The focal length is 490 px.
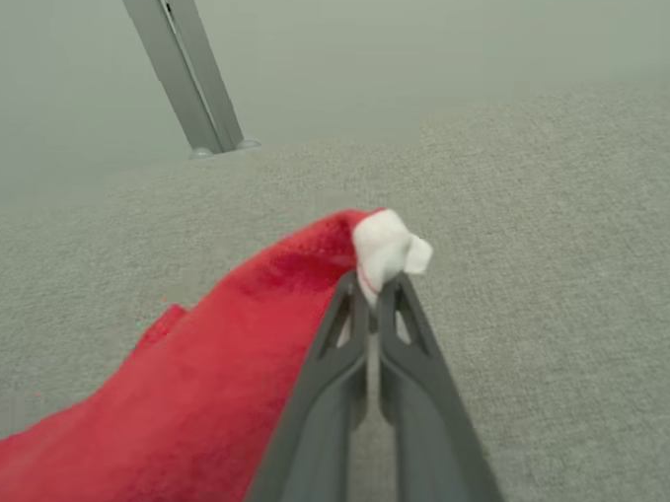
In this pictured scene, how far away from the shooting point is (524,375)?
0.168m

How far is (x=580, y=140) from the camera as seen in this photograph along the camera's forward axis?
0.907 ft

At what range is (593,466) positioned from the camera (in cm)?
14.2

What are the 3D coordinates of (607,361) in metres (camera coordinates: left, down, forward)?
(-0.095, 0.039, 0.166)

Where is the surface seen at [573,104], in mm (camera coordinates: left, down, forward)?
(-160, -98, 316)

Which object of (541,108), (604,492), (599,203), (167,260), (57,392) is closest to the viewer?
(604,492)

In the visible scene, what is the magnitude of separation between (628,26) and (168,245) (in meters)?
0.598

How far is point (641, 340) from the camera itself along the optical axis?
0.169 metres

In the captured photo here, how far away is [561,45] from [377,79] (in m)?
0.230

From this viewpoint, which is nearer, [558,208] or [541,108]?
[558,208]

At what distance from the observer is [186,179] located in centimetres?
34.5

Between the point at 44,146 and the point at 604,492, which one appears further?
the point at 44,146

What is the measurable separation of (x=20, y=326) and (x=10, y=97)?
52.5 cm

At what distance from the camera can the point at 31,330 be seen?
0.238 metres

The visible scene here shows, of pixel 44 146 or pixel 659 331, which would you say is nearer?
pixel 659 331

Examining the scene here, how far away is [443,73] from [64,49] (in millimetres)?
464

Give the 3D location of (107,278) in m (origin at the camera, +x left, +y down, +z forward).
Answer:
(0.118, 0.014, 0.259)

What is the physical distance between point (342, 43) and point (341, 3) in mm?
46

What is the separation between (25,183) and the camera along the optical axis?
711mm

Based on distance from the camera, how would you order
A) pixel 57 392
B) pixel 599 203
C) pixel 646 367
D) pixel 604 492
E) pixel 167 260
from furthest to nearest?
pixel 167 260 → pixel 599 203 → pixel 57 392 → pixel 646 367 → pixel 604 492

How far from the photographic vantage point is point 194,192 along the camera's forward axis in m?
0.320

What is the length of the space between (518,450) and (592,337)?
0.173 feet

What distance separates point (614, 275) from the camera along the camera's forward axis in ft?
0.631
